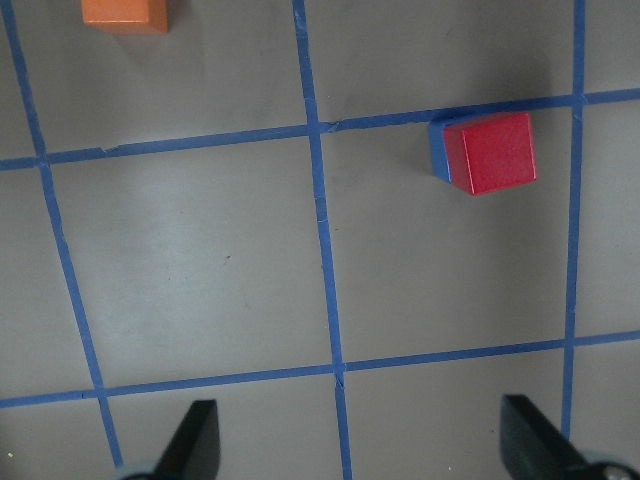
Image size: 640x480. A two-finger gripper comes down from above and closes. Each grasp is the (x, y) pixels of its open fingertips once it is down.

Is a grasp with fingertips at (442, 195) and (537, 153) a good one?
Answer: Yes

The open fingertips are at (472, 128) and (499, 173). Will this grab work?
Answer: No

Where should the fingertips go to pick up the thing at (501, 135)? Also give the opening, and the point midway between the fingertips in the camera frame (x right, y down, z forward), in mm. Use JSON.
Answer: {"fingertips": [[452, 105], [517, 194]], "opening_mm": 88, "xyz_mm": [125, -68, 355]}

